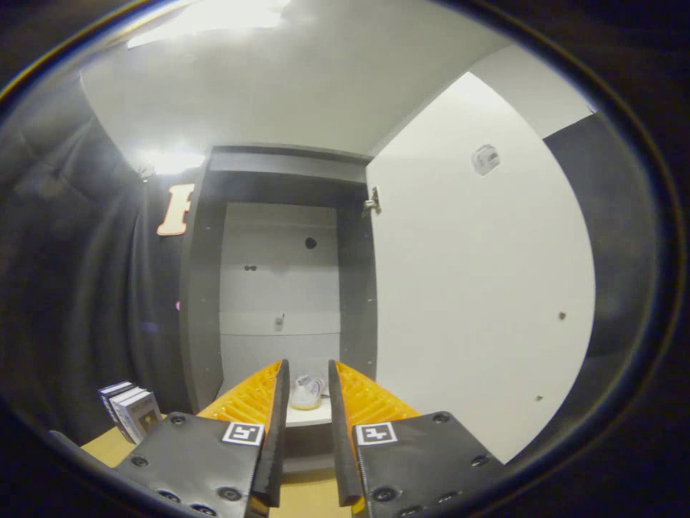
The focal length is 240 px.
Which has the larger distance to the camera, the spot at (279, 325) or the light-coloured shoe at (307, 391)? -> Farther: the spot at (279, 325)
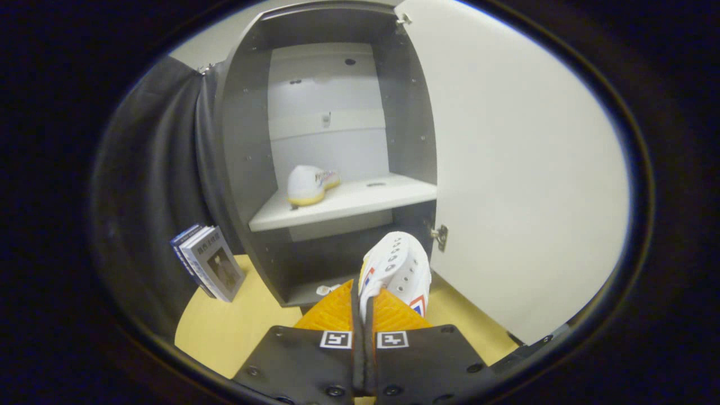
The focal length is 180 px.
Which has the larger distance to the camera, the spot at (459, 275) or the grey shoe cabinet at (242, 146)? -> Farther: the spot at (459, 275)
